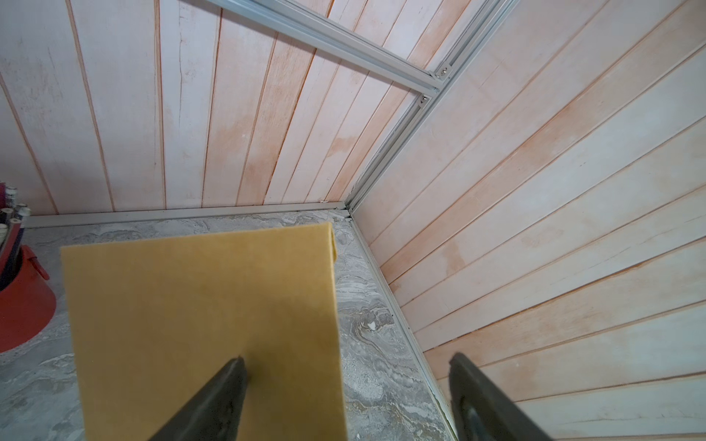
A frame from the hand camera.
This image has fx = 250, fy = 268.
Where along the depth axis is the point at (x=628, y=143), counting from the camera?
Around 35.7 cm.
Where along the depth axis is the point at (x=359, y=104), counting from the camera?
Around 52.0 cm.
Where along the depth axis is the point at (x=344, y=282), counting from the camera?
Around 59.0 cm.
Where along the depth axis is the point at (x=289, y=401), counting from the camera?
Around 9.1 cm.
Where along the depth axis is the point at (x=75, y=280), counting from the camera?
Around 12.0 cm.
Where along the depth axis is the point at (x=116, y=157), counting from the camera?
Around 38.5 cm.
